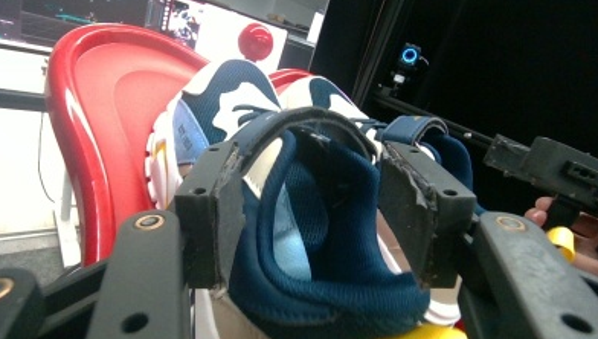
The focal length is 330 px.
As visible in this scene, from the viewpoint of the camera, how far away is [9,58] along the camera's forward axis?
1151 mm

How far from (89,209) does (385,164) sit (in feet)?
0.480

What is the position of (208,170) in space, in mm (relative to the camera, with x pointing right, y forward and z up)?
(-24, 87, 0)

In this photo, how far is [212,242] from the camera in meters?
0.079

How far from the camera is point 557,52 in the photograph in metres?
1.109

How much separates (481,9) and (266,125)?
1.431 m

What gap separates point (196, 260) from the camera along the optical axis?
8.1 centimetres

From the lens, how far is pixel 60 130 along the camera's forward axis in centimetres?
17.9

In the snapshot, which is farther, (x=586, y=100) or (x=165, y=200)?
(x=586, y=100)

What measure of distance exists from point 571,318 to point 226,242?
70 mm

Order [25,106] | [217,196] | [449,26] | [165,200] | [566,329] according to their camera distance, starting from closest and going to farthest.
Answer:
[566,329] < [217,196] < [165,200] < [25,106] < [449,26]

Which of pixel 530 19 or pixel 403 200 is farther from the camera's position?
pixel 530 19

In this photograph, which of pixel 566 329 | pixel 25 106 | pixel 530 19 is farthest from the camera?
pixel 530 19

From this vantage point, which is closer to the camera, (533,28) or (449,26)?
(533,28)

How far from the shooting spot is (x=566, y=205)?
9.33 inches

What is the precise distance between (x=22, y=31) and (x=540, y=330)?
157.9 centimetres

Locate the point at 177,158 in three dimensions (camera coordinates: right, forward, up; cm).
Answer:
(-6.4, 17.3, 0.6)

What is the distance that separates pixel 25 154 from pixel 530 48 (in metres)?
2.149

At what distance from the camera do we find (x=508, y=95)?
3.934 ft

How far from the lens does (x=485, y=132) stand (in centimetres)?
124.6

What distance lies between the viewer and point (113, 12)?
1.338 metres

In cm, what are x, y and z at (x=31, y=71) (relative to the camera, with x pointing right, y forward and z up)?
(-100.4, 120.5, 36.9)

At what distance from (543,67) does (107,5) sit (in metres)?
1.634
